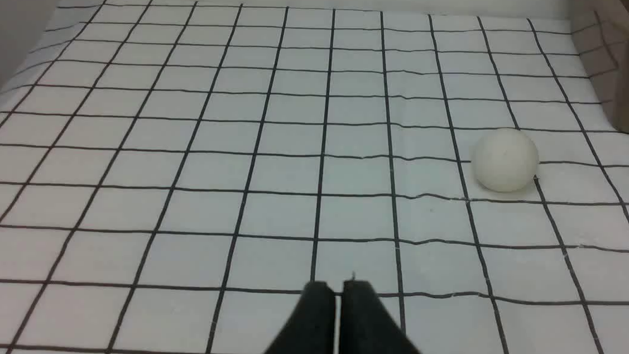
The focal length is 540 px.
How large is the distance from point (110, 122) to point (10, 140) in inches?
2.63

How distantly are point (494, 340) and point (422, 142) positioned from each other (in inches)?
6.31

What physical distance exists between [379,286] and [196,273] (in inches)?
3.95

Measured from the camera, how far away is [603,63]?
1.317 feet

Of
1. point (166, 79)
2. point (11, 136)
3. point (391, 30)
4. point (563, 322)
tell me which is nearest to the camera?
point (563, 322)

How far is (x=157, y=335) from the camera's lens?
0.879 feet

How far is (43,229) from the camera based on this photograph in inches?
12.70

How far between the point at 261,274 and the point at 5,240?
0.491 ft

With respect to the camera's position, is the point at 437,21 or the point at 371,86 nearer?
the point at 371,86

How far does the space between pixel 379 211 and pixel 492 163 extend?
0.075m

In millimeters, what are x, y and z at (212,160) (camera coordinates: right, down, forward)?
(-69, -11, 371)

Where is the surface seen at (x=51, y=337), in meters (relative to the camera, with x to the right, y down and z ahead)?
(-0.128, 0.078, 0.268)

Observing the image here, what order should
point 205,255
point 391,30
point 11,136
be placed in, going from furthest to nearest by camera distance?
1. point 391,30
2. point 11,136
3. point 205,255

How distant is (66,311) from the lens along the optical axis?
0.279 meters

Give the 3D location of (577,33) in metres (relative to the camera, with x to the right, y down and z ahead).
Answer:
(0.231, -0.127, 0.477)

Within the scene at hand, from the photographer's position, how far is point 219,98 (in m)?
0.429

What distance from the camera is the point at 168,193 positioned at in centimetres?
34.6

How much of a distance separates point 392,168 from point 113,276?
184mm

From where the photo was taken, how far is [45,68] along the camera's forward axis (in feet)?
1.528

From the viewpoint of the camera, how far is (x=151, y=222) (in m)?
0.327

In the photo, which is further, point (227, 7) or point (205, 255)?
point (227, 7)

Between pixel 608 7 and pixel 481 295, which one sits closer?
pixel 481 295

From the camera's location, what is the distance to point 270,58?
47.6cm
